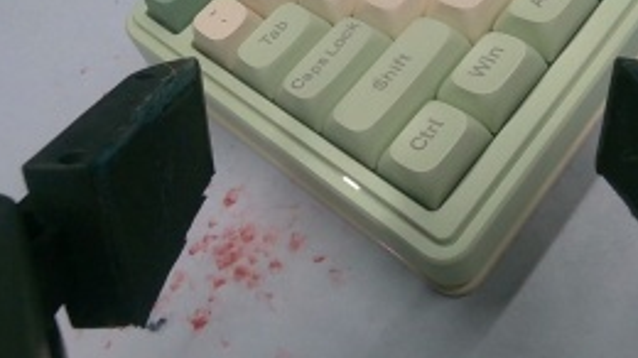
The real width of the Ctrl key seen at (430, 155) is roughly 0.021 meters.
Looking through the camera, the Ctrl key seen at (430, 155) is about 0.118 meters away.
